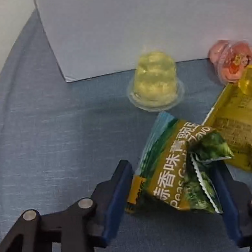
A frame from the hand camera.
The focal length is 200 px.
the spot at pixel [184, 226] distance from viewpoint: 11.1 centimetres.
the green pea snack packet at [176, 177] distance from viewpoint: 9.7 centimetres.
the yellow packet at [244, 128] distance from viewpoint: 11.3 centimetres.
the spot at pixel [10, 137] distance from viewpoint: 15.5 centimetres.
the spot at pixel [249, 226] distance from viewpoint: 6.0 centimetres.
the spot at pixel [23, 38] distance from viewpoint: 22.9 centimetres.
